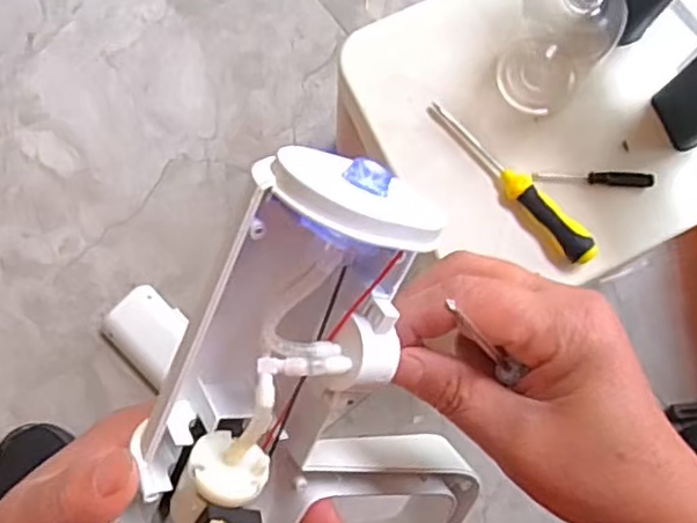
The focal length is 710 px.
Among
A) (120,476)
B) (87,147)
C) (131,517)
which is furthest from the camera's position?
(87,147)

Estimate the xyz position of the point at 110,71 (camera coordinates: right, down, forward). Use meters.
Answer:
(-0.265, -0.212, 0.791)

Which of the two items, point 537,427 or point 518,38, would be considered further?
point 518,38

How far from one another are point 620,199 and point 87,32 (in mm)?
605

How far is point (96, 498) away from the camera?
21.8 cm

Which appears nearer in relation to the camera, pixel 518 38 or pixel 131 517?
pixel 131 517

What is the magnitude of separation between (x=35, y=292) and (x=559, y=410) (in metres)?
0.656

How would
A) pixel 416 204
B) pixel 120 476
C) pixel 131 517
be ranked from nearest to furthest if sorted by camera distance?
pixel 120 476 < pixel 131 517 < pixel 416 204

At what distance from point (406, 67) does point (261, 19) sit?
31.9 centimetres

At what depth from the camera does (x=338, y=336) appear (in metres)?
0.237

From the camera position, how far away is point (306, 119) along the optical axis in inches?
30.89

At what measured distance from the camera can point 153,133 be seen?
776 millimetres

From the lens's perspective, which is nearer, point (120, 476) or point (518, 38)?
point (120, 476)

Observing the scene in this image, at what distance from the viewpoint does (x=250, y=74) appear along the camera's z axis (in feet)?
2.584

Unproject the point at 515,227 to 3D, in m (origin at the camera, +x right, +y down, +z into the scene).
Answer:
(0.122, -0.025, 0.519)

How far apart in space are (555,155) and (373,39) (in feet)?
0.540

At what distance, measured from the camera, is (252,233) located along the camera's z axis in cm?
19.7

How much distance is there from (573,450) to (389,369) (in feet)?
0.210

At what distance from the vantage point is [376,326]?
234 millimetres

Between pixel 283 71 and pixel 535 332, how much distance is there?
617 mm

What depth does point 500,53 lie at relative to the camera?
0.541 m

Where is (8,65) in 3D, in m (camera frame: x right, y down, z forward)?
(-0.380, -0.220, 0.796)

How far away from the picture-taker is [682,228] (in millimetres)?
524
